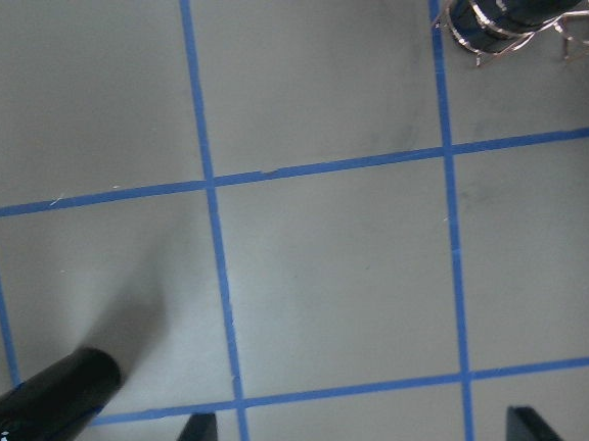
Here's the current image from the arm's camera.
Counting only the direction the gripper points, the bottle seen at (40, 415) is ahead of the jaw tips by 209 millimetres.
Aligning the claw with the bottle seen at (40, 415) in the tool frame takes 239 millimetres left and 98 millimetres down.
